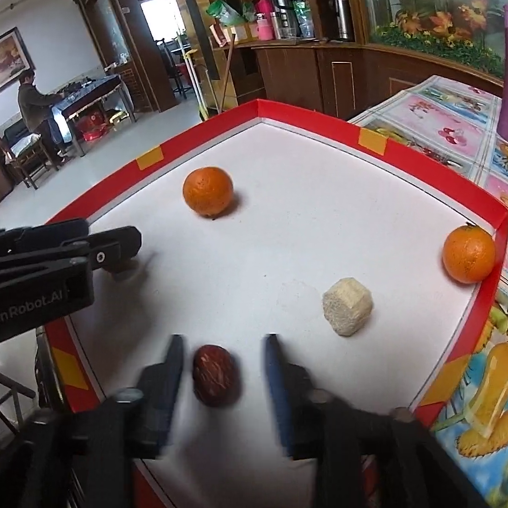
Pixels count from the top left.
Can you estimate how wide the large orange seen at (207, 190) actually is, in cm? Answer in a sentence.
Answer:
To grasp the large orange seen at (207, 190), the gripper must open about 3.5 centimetres.
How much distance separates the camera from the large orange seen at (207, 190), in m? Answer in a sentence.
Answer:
The distance between the lens and the large orange seen at (207, 190) is 0.172 metres.
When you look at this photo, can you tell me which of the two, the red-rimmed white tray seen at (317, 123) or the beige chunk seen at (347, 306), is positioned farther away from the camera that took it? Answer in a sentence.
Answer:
Depth comparison of the red-rimmed white tray seen at (317, 123) and the beige chunk seen at (347, 306): the farther is the red-rimmed white tray.
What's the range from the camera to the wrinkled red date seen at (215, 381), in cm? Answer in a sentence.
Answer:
The wrinkled red date seen at (215, 381) has a depth from the camera of 11.3 centimetres.
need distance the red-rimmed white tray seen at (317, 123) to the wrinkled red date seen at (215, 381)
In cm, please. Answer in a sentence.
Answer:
Between the red-rimmed white tray seen at (317, 123) and the wrinkled red date seen at (215, 381), the distance is 23.1 centimetres.
